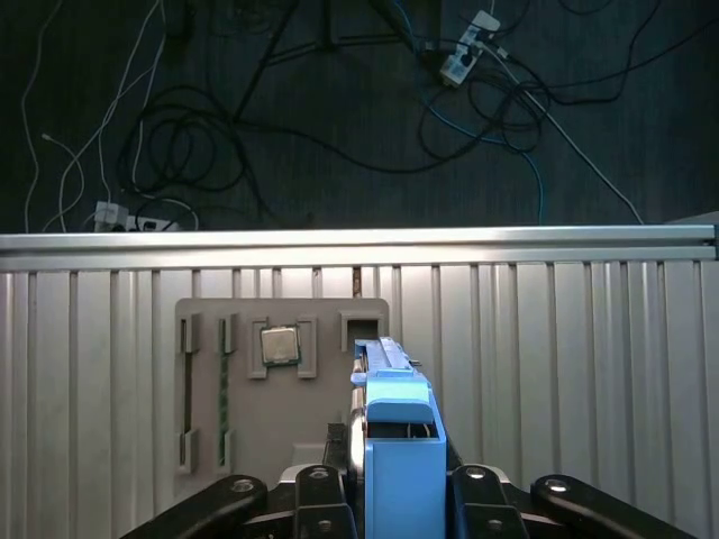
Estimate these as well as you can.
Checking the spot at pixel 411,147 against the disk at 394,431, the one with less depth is the disk at 394,431.
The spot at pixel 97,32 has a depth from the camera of 1307 mm.
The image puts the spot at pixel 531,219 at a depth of 1332 mm.
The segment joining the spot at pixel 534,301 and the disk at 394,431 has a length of 377 mm.
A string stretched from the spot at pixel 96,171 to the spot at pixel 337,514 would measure 1457 mm.
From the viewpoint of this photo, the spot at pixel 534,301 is 455 mm away.
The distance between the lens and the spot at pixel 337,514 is 91 mm.
